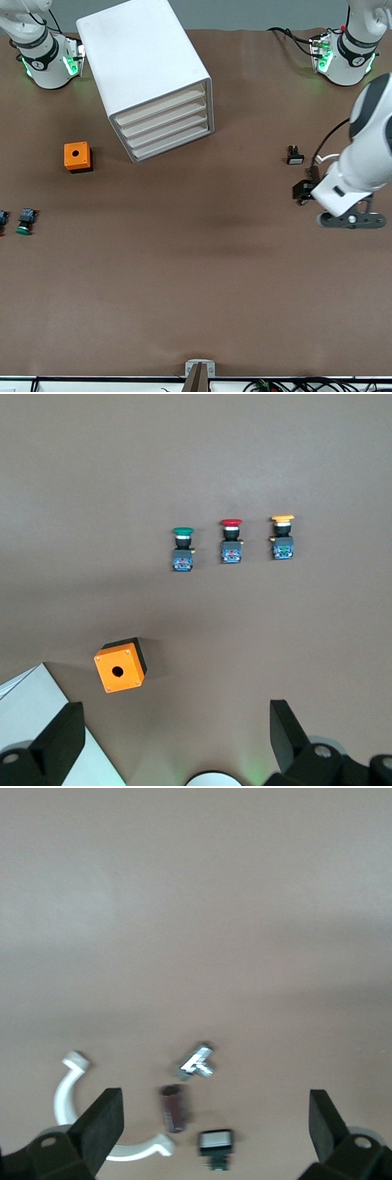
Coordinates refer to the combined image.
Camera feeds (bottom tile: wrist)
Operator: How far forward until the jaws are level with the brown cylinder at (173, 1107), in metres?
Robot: About 0.258 metres
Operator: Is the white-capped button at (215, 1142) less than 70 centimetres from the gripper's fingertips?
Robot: Yes
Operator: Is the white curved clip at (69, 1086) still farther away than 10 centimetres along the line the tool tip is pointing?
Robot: Yes
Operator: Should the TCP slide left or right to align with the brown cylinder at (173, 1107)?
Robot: Left
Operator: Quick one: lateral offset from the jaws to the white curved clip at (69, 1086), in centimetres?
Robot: Left 21.9 centimetres
